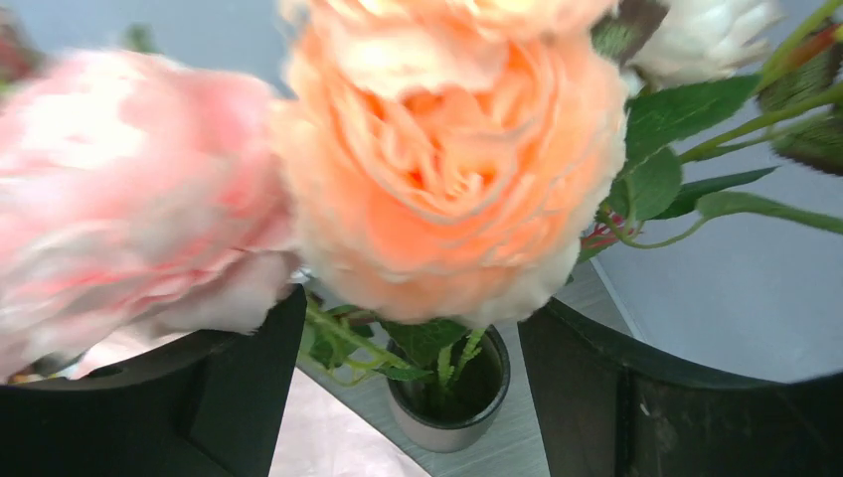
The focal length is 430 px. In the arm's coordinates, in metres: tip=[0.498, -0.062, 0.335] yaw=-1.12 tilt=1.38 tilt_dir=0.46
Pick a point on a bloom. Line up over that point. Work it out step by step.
Bloom: pixel (144, 204)
Where the gripper would land: (407, 295)
Offset right in the image ≈ -0.041 m
Offset up in the image ≈ -0.013 m (as if seen from straight overhead; perspective puts the point's pixel above the landing spot)
Image right, in the arm's axes = (cos(yaw), sin(yaw)) = (cos(-1.12), sin(-1.12)) = (0.436, -0.900)
Image up, in the arm's axes = (-sin(yaw), cos(yaw)) = (0.900, 0.436)
Move = offset right × image right + offset up × image up = -0.041 × (0.436, -0.900) + (-0.013) × (0.900, 0.436) = (-0.030, 0.031) m
Target = tip + move = (0.498, -0.062) + (-0.030, 0.031) = (0.468, -0.031) m
Distance to move = √((-0.030)² + 0.031²) = 0.043 m
Lined up before the move (within 0.02 m)? 0.043 ≥ 0.02, so no
